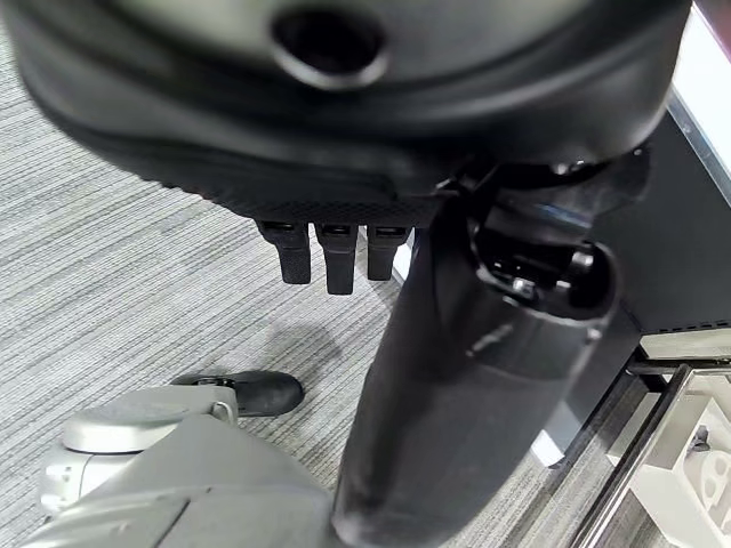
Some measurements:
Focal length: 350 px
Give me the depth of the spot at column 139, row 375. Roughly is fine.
55cm.
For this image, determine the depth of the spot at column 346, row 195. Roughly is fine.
7cm.
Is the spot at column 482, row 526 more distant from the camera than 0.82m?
No.
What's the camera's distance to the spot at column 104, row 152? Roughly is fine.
6cm.
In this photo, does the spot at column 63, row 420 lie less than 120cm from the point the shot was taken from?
Yes.
